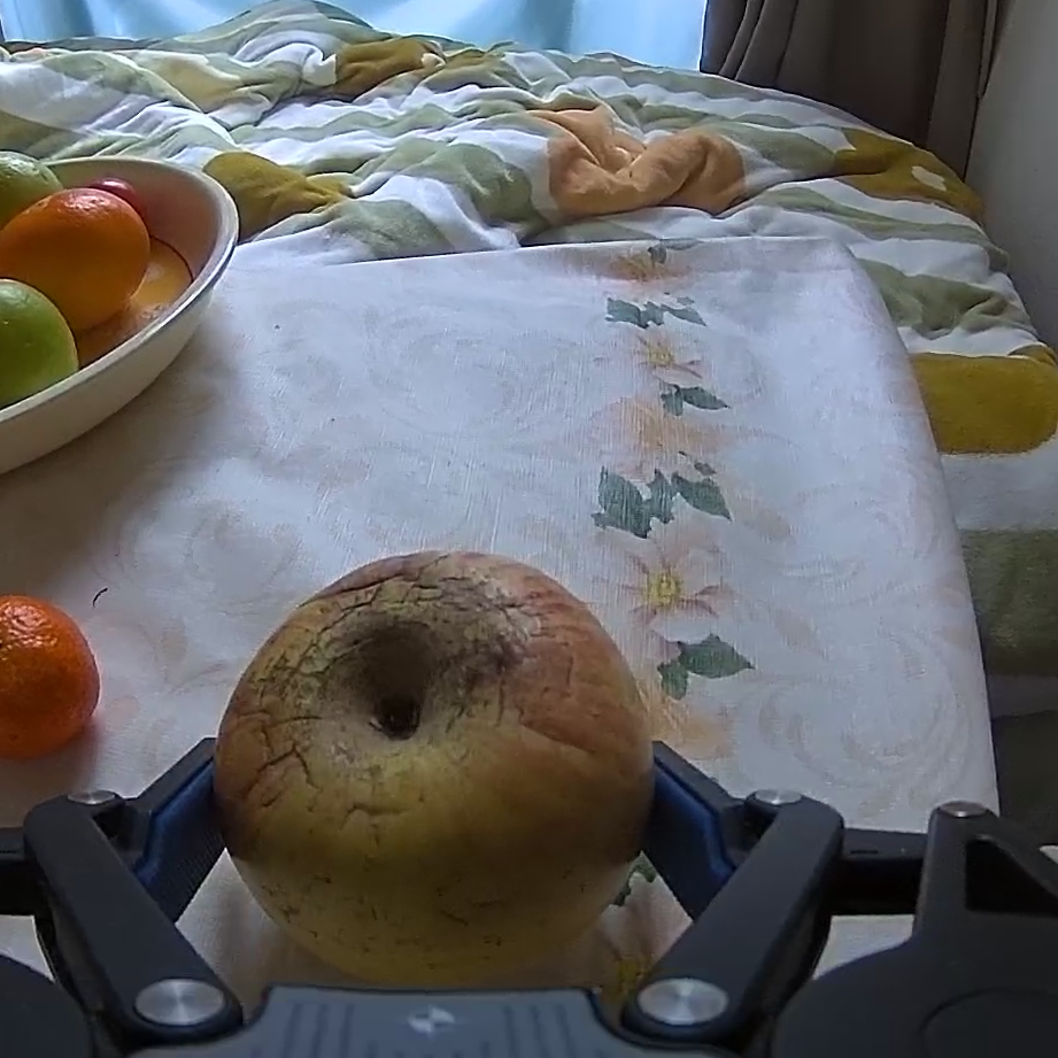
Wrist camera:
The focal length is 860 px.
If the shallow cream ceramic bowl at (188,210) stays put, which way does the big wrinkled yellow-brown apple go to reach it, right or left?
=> left
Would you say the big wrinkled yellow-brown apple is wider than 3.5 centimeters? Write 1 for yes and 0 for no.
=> 1
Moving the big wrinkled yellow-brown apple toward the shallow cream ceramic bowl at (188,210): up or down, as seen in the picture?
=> up
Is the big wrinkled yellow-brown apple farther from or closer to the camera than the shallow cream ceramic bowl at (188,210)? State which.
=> closer
